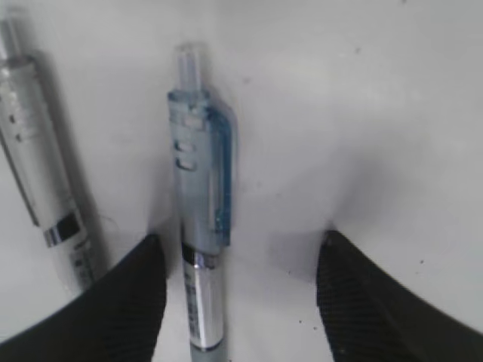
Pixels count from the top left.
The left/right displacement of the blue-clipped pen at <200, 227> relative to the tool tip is 11 mm to the left.
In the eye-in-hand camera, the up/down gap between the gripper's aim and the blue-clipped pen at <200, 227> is 14 mm up.
